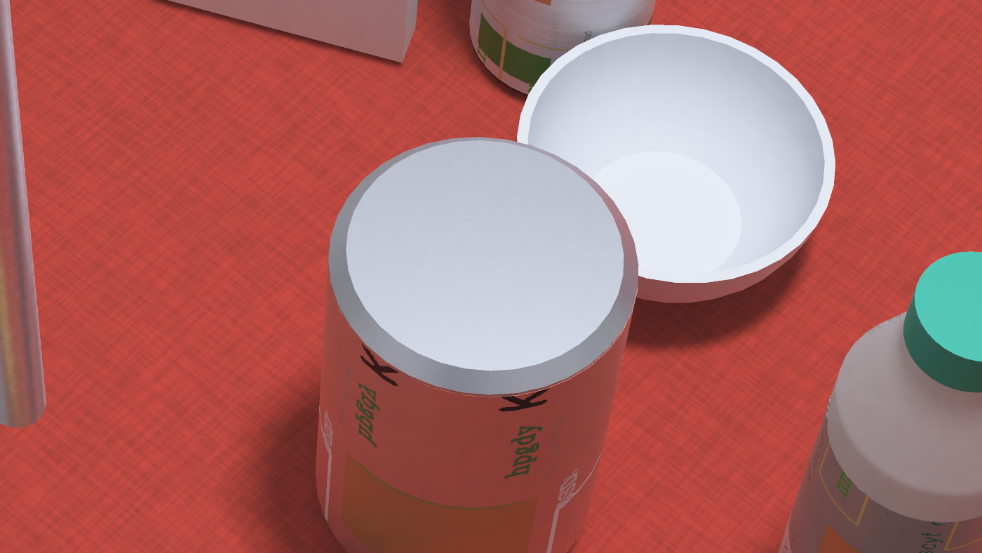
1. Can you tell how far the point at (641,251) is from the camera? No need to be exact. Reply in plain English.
Roughly 82 cm from the viewpoint.
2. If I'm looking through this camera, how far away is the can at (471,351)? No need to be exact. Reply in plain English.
Around 67 cm.
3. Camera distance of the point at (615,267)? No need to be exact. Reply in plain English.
Estimated at 68 cm.
